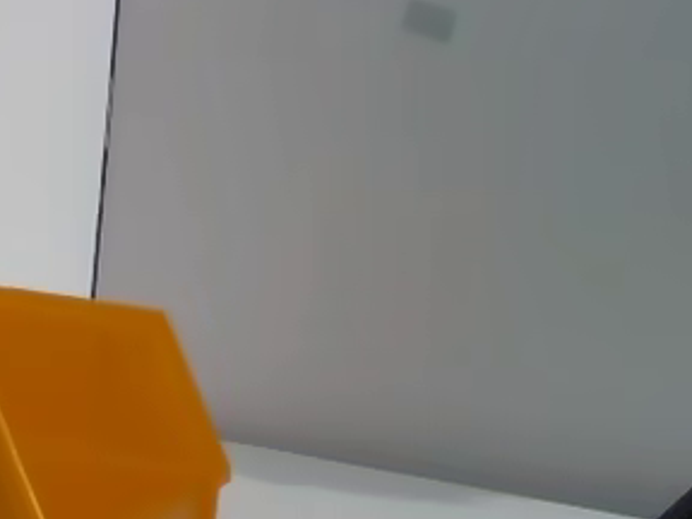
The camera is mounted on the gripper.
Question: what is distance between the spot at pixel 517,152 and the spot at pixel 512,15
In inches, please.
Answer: 3.1 in

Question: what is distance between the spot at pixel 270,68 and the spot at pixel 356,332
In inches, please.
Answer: 6.6 in

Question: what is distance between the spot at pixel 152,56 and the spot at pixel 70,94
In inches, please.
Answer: 2.4 in

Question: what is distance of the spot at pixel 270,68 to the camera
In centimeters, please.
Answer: 87.5 cm

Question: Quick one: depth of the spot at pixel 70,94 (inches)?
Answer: 33.9 in

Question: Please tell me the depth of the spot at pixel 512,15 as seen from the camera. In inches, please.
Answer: 33.0 in

